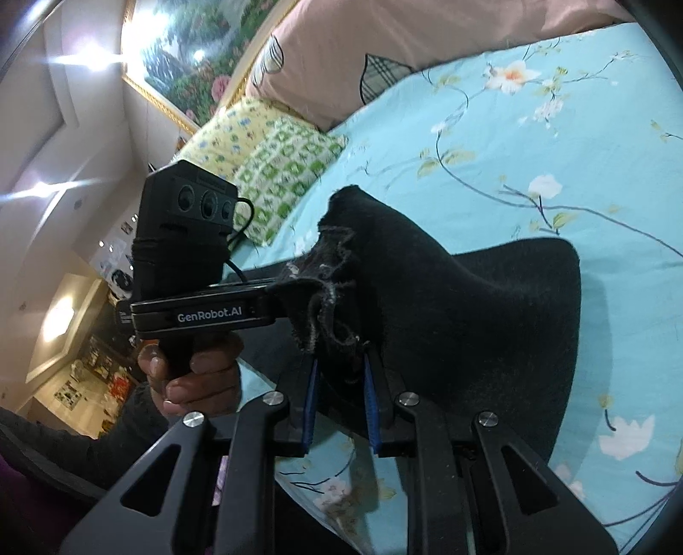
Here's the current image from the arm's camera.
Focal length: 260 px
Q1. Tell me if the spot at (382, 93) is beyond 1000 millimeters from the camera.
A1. Nope.

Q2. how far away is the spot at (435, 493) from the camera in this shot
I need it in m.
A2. 0.041 meters.

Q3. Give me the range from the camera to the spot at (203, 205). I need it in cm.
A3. 15.5 centimeters.

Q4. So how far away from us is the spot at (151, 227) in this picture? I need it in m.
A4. 0.123 meters.

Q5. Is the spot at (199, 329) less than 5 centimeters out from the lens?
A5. Nope.

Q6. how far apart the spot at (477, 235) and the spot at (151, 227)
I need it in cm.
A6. 22.9 centimeters.

